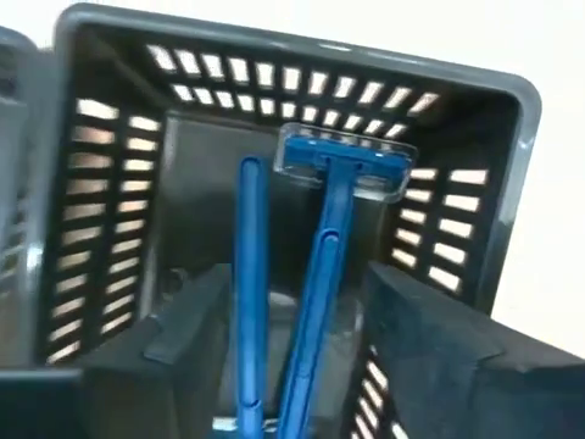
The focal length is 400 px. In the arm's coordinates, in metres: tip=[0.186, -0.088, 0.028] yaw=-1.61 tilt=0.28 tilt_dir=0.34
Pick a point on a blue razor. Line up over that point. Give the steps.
Blue razor: pixel (361, 165)
Going straight down, the gripper lands at: (308, 269)
Gap right in the picture ≈ 0.017 m
Gap up in the picture ≈ 0.033 m
Picture right, in the arm's axes = (cos(yaw), sin(yaw)) = (cos(-1.61), sin(-1.61)) = (-0.039, -0.999)
Picture up, in the arm's axes = (-sin(yaw), cos(yaw)) = (0.999, -0.039)
Move = gap right · picture right + gap up · picture up = 0.017 · (-0.039, -0.999) + 0.033 · (0.999, -0.039) = (0.032, -0.018) m
New position = tip + move = (0.186, -0.088) + (0.032, -0.018) = (0.218, -0.106) m
Length of the move = √(0.032² + (-0.018)²) = 0.037 m
Lined up before moving (within 0.02 m)? 0.037 ≥ 0.02, so no
